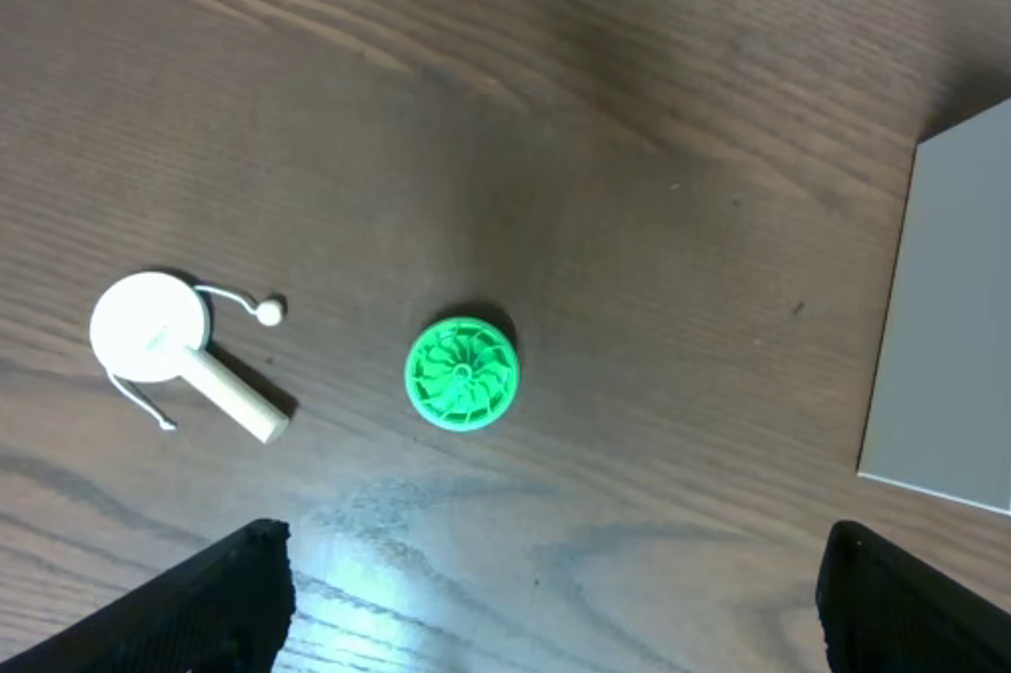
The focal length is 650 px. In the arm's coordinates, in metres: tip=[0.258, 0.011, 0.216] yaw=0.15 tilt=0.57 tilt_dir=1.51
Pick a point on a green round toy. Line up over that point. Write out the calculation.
Green round toy: pixel (464, 362)
Going straight down, the gripper lands at: (479, 438)
Offset right in the image ≈ -0.009 m
Offset up in the image ≈ 0.036 m
Image right, in the arm's axes = (cos(yaw), sin(yaw)) = (cos(0.15), sin(0.15)) = (0.989, 0.149)
Image up, in the arm's axes = (-sin(yaw), cos(yaw)) = (-0.149, 0.989)
Move = offset right × image right + offset up × image up = -0.009 × (0.989, 0.149) + 0.036 × (-0.149, 0.989) = (-0.014, 0.034) m
New position = tip + move = (0.258, 0.011) + (-0.014, 0.034) = (0.244, 0.045) m
Distance to move = √((-0.014)² + 0.034²) = 0.037 m
Lined up before moving (within 0.02 m)? 0.037 ≥ 0.02, so no
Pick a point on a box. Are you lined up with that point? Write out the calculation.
Box: pixel (962, 444)
Going straight down, the gripper lands at: (479, 438)
Offset right in the image ≈ 0.202 m
Offset up in the image ≈ 0.003 m
Image right, in the arm's axes = (cos(yaw), sin(yaw)) = (cos(0.15), sin(0.15)) = (0.989, 0.149)
Image up, in the arm's axes = (-sin(yaw), cos(yaw)) = (-0.149, 0.989)
Move = offset right × image right + offset up × image up = 0.202 × (0.989, 0.149) + 0.003 × (-0.149, 0.989) = (0.199, 0.033) m
New position = tip + move = (0.258, 0.011) + (0.199, 0.033) = (0.457, 0.044) m
Distance to move = √(0.199² + 0.033²) = 0.202 m
Lined up (within 0.02 m)? 0.202 ≥ 0.02, so no
